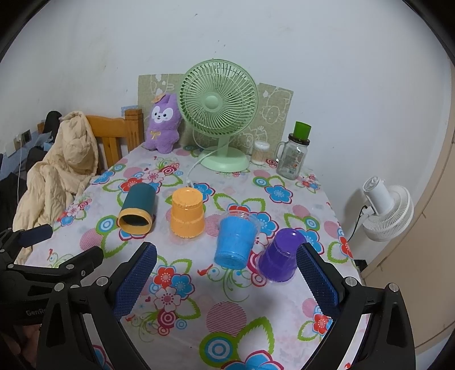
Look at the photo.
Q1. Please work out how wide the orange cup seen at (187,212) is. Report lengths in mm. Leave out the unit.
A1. 60

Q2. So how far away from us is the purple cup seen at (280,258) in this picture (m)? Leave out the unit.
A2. 0.233

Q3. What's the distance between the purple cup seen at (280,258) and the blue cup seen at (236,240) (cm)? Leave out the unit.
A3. 7.3

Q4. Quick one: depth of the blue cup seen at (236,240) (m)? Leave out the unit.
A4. 0.264

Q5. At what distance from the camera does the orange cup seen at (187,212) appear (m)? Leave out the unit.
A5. 0.281

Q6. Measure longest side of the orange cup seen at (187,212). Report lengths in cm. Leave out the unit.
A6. 9.2

